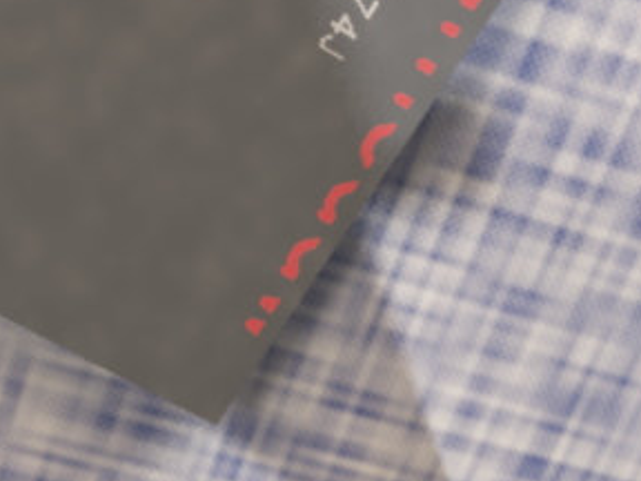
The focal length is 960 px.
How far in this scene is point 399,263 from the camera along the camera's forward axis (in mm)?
91

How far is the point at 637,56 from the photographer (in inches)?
3.51

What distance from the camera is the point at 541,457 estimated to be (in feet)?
0.333

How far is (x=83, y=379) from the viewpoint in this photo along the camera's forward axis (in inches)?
3.51

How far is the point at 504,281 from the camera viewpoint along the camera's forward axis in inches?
3.71
